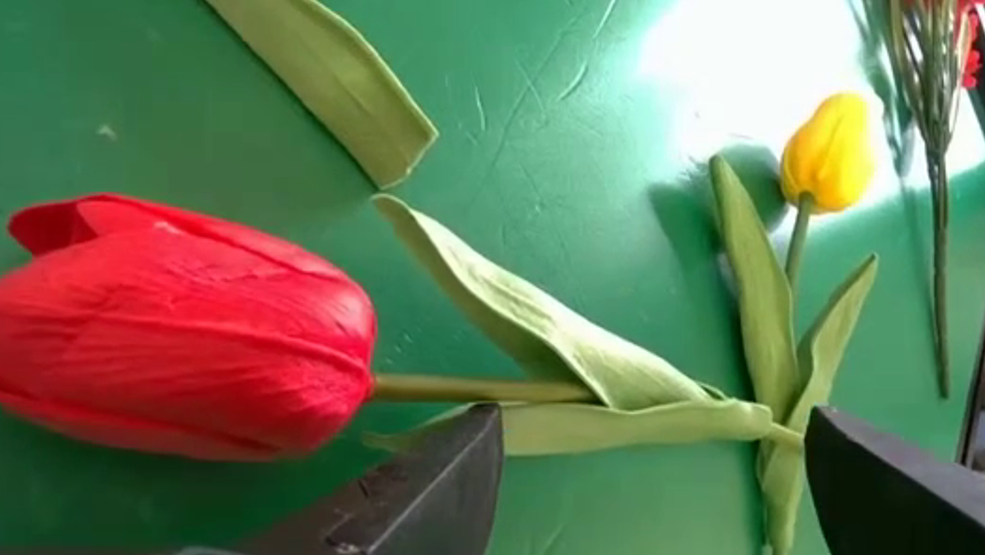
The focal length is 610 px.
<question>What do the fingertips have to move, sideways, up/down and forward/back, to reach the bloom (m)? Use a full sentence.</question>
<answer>The displacement from the fingertips to the bloom in the end-effector frame is 0.061 meters left, 0.027 meters up and 0.027 meters back.</answer>
